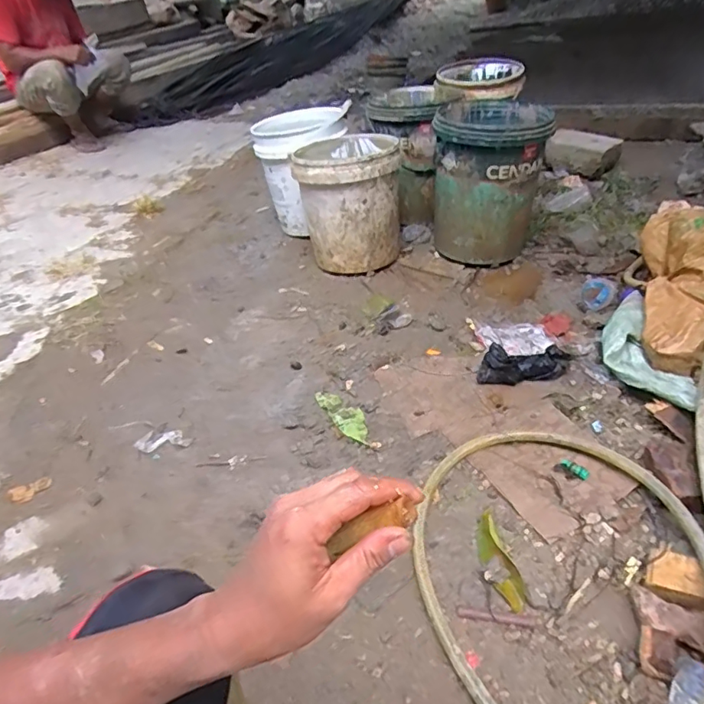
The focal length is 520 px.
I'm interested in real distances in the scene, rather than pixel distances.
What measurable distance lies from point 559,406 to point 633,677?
500 mm

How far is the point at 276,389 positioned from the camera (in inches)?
45.53

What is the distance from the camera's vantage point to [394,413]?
3.508 ft

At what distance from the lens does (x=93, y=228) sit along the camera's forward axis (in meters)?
2.034

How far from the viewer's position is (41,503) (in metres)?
0.974

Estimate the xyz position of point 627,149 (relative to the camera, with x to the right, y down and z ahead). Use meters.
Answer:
(1.159, -0.850, 2.188)

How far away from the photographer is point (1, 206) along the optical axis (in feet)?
7.522

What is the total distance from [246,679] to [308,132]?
1.421 metres

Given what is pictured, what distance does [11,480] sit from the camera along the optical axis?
40.98 inches

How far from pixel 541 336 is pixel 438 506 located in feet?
1.799

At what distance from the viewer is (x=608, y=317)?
1235 mm

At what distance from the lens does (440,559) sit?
2.672 feet

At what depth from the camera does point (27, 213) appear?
2209mm

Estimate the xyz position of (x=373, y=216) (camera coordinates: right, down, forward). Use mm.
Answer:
(61, -381, 1460)

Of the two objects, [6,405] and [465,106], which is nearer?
[6,405]

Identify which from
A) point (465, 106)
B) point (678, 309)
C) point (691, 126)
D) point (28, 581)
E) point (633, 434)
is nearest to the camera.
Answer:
point (28, 581)

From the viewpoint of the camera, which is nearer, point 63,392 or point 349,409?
point 349,409

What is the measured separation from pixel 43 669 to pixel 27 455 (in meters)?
0.918

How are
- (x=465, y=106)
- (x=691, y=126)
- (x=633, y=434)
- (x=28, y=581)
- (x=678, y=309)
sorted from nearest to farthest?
(x=28, y=581) → (x=633, y=434) → (x=678, y=309) → (x=465, y=106) → (x=691, y=126)

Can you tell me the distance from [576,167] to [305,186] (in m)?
1.120

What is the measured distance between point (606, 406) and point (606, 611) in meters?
0.440

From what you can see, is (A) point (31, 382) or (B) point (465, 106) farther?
(B) point (465, 106)

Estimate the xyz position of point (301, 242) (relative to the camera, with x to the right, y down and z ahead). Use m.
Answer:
(-0.172, -0.377, 1.789)
